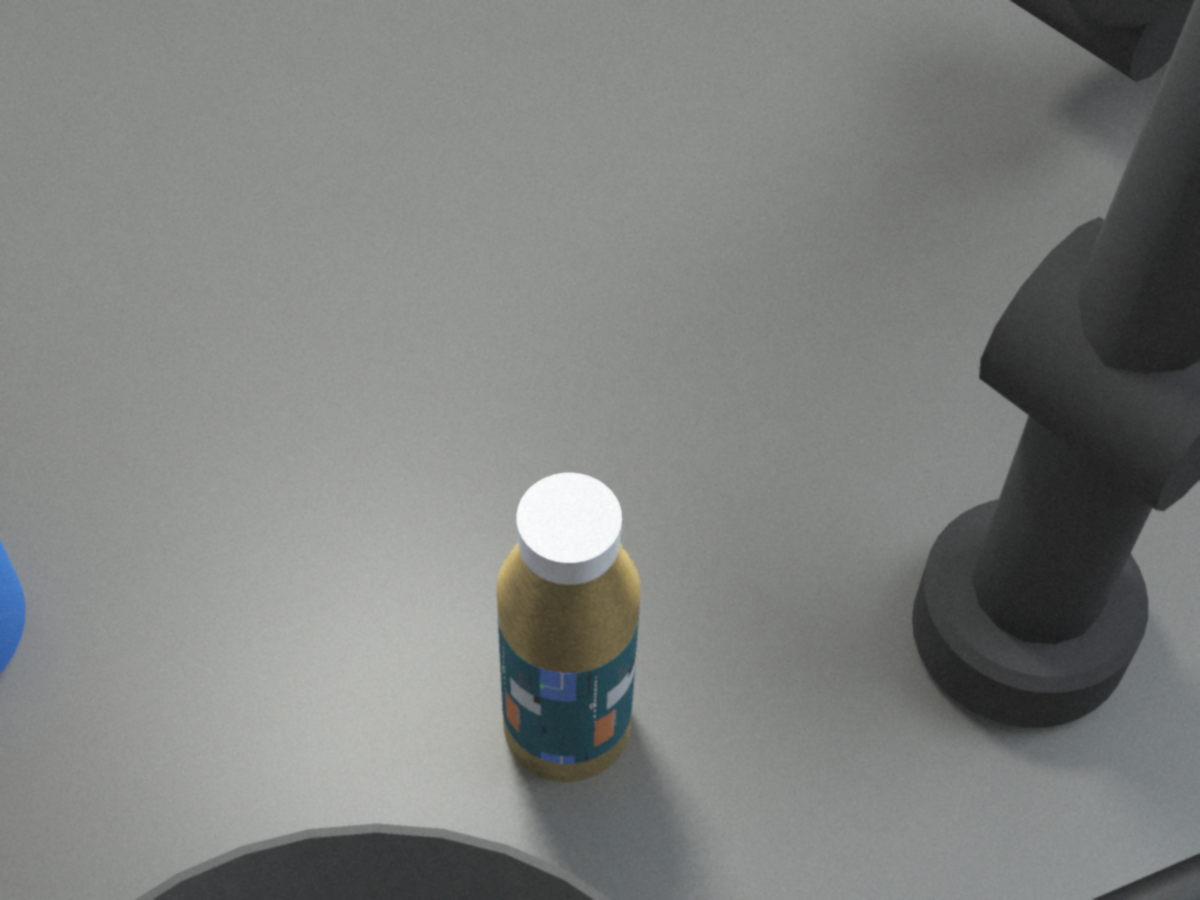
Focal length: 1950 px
From the viewpoint of this photo, the bottle at (568, 631) is fifty-eight centimetres away.
From the lens, the point at (490, 860) is about sixty centimetres away.
A straight line from the bottle at (568, 631) to the point at (1034, 471) would be fifteen centimetres long.
The z-distance from the camera to the point at (1177, 448) is fifty-three centimetres.
The depth of the point at (608, 270) is seventy-nine centimetres.
